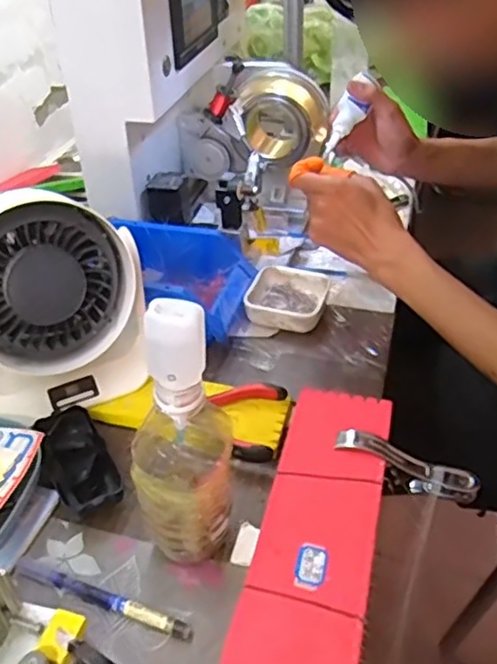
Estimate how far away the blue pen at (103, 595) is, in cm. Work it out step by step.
Opposite edges: (17, 564), (192, 635)
Actual span across the view ≈ 13.6 cm
Apparent span = √((192 - 17)² + (635 - 564)²) = 189 px
Focal length ≈ 650 px
Distance = focal length × actual span / apparent span = 650 × 13.6 / 189 = 46.8 cm
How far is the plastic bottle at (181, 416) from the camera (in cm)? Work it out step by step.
Opposite edges: (186, 300), (179, 564)
Actual span across the view ≈ 17.7 cm
Apparent span = √((186 - 179)² + (564 - 300)²) = 264 px
Distance = focal length × actual span / apparent span = 650 × 17.7 / 264 = 43.6 cm
